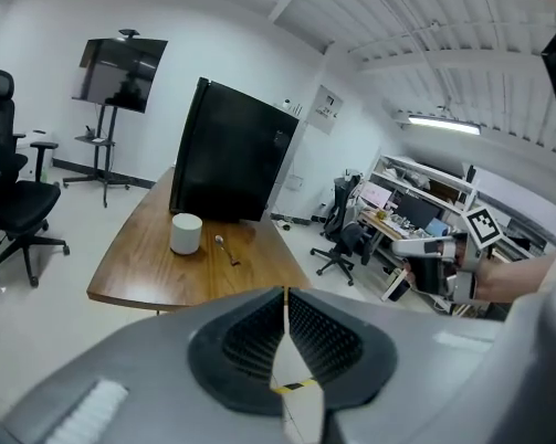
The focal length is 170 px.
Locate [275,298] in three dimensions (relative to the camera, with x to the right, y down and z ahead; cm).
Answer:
(-0.2, 4.8, 10.0)

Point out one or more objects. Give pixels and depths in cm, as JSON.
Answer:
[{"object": "container", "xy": [186, 233], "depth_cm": 40.6}]

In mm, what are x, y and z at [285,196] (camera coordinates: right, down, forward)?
(120, -404, 2555)

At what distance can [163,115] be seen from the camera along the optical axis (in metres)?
1.55

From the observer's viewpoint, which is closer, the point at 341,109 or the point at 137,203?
the point at 137,203

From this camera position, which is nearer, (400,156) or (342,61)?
(342,61)

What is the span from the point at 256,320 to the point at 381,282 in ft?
8.77

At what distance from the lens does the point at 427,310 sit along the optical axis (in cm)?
177.7

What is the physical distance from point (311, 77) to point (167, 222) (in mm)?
2583

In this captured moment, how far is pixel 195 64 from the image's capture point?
136.3 cm

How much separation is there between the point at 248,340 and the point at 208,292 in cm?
35.6

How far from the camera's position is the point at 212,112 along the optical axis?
0.45 metres

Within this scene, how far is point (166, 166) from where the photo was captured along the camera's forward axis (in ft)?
6.16

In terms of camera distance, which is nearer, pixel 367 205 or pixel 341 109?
pixel 341 109

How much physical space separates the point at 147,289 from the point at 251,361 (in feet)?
1.20

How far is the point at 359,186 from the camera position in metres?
1.70

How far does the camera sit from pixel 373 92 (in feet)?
7.15

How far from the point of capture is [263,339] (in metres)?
0.09
